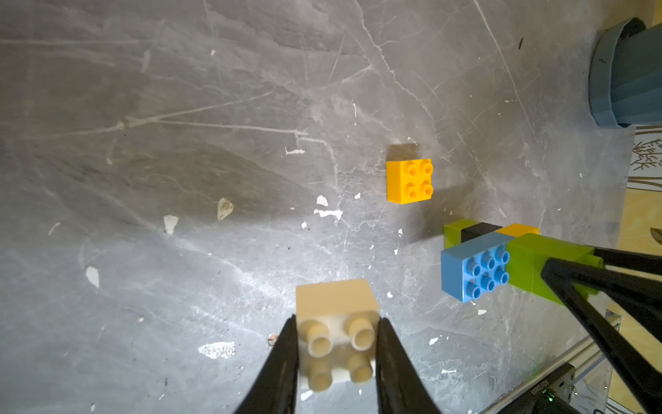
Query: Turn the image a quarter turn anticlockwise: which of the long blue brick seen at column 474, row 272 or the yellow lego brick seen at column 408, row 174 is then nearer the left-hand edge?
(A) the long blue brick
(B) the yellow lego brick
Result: B
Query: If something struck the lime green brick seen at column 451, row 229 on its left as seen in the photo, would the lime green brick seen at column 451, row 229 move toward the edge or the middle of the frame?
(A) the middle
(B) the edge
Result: B
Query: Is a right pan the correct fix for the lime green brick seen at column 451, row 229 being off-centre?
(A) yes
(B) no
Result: A
